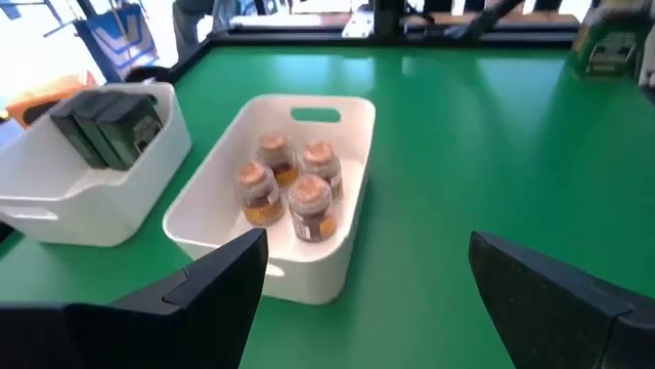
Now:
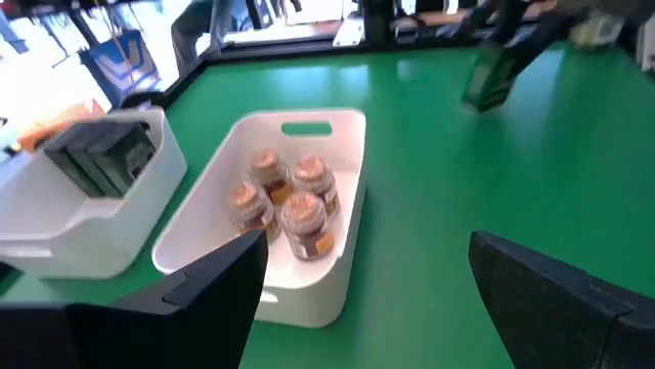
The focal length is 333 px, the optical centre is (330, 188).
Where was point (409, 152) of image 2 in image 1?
[412, 145]
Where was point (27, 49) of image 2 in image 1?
[18, 15]
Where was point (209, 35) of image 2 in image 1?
[211, 17]
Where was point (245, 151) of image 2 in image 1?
[254, 131]
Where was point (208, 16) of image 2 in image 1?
[211, 0]
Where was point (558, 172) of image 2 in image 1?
[553, 175]
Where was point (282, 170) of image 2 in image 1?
[289, 153]
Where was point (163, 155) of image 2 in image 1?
[170, 130]
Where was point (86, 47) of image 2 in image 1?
[82, 18]
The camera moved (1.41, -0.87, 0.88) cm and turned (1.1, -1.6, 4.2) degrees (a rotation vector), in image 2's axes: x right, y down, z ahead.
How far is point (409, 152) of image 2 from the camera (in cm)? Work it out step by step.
Match in image 1: (412, 145)
Lens distortion: small
Corrected for the turn = (412, 145) rotated by (-1.1, 1.6, -4.2) degrees = (419, 145)
Disparity in x = 419 - 409 = 10 px
Pixels from centre = 419 - 330 = 89 px
Depth = (focal length · move right - pixels from centre · move ahead) / disparity = (333 · 1.41 - 89 · 0.88) / 10 = (469.53 - 78.32) / 10 = 391.21 / 10 = 39.1 cm
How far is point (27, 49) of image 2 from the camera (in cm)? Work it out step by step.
Match in image 1: (18, 15)
Lens distortion: small
Corrected for the turn = (18, 15) rotated by (-1.1, 1.6, -4.2) degrees = (27, 49)
Disparity in x = 27 - 27 = 0 px, too small to triangulate
Depth by eye ≈ 339.2 cm
